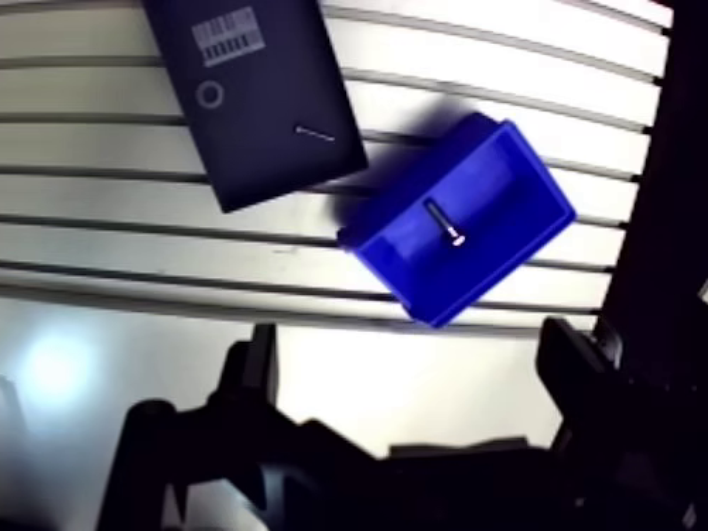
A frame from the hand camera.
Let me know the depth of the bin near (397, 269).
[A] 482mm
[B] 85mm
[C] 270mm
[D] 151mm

A

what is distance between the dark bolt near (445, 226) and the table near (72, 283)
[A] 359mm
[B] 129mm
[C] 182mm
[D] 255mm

A

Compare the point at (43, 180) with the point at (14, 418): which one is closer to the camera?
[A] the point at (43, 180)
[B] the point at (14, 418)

A

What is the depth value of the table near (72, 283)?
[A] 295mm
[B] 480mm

B

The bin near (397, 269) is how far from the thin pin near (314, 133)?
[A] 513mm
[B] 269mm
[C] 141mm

C

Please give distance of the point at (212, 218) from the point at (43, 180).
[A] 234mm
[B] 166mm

B

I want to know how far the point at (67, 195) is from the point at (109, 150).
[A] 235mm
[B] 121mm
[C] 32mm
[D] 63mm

D

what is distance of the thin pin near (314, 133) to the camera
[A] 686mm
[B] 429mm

B

